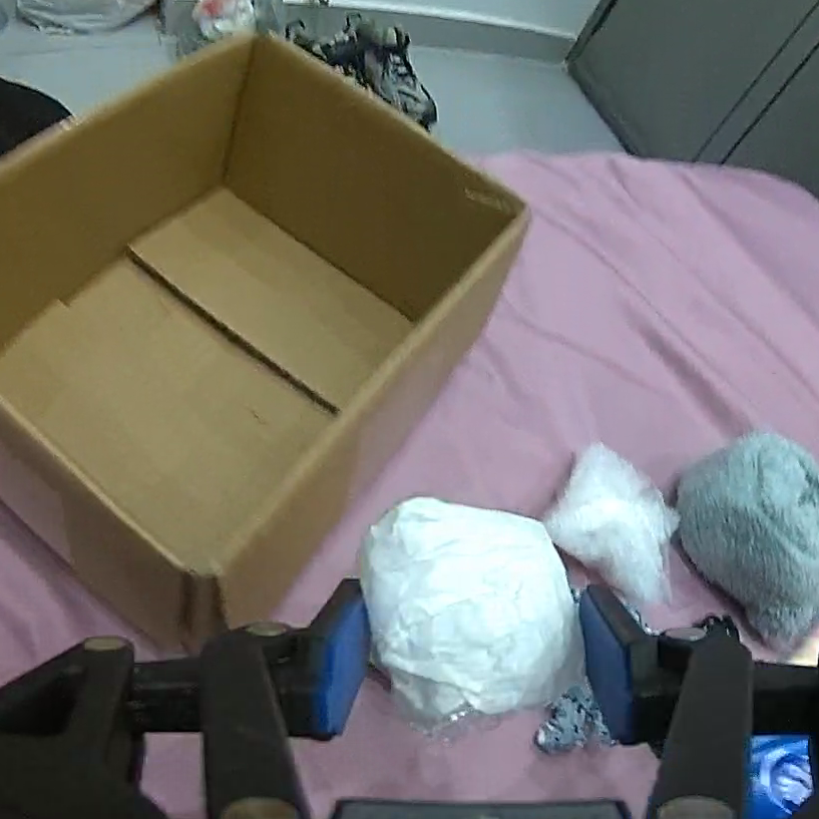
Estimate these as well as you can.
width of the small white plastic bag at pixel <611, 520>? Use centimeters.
About 6.0cm.

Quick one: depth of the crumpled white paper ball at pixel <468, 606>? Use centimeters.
About 13.0cm.

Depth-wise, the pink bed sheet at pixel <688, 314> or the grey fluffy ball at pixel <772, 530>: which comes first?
The grey fluffy ball.

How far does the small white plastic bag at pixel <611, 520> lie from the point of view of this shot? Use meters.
About 0.307m.

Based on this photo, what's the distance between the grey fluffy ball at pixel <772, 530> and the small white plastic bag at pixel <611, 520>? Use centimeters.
About 7.2cm.

